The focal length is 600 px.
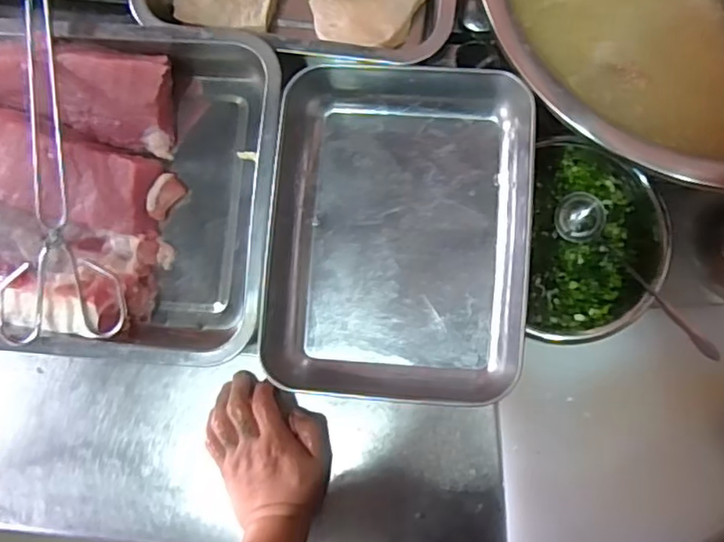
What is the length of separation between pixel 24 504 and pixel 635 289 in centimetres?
65.8

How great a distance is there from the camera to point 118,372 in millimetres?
663

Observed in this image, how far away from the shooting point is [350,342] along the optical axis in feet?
1.597

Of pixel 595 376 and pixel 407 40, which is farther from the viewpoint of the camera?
pixel 595 376

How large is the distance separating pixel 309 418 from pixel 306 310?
7.18 inches

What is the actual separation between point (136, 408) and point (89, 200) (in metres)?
0.258

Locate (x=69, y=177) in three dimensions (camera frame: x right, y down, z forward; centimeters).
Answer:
(-22.6, -7.4, 49.0)

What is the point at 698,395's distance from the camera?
0.568 meters

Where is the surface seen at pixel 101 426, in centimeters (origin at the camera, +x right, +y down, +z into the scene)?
(-26.9, 16.2, 65.8)

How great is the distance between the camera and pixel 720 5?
1.456 feet

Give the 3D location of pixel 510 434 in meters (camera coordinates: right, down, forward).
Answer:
(0.152, 0.165, 0.598)

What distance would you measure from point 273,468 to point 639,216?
1.407 feet

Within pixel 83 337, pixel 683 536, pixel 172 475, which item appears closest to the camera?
pixel 83 337

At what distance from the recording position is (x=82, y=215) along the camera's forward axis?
0.501 m

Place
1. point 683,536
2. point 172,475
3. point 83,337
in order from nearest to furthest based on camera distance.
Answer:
point 83,337 → point 683,536 → point 172,475

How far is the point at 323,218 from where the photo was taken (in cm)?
49.8

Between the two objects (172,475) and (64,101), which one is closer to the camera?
(64,101)

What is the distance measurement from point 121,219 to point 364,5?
0.265m

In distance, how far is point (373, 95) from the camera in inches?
19.48

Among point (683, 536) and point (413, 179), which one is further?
point (683, 536)

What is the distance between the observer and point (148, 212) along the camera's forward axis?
1.658ft

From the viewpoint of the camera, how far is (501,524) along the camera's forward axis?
591mm

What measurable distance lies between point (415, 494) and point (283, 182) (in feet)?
1.135
